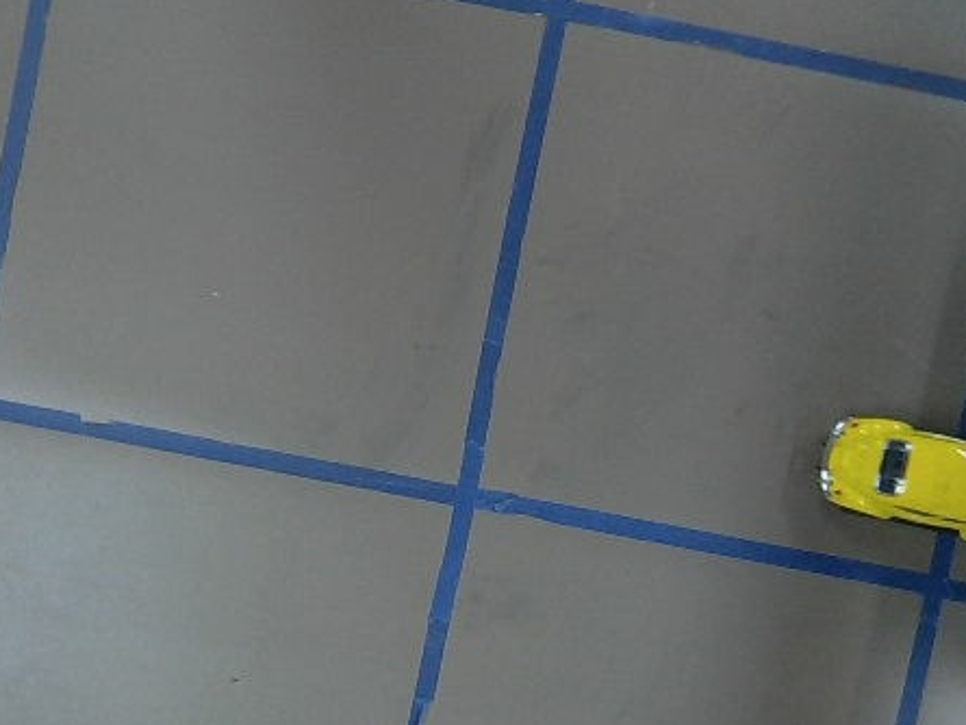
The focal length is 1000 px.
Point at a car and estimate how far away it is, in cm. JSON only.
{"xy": [886, 467], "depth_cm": 46.9}
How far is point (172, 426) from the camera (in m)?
0.49
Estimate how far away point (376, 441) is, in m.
0.49
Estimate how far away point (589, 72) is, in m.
0.48
